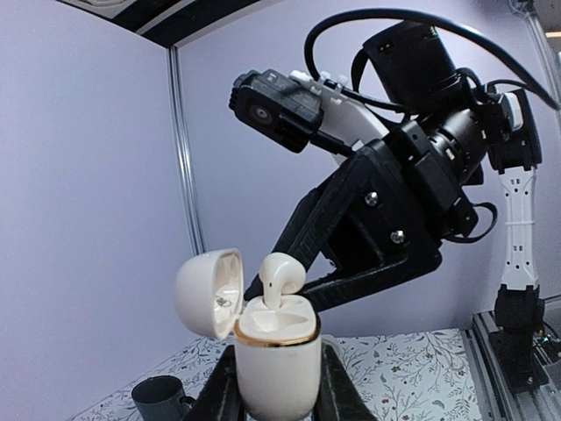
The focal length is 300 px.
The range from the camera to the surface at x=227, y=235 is 84.6 centimeters.
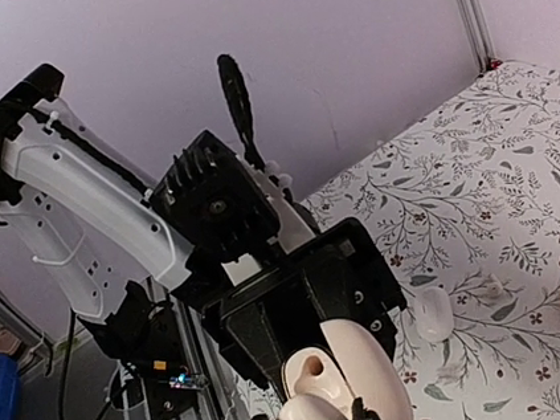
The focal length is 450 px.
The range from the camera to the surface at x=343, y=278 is 20.4 centimeters.
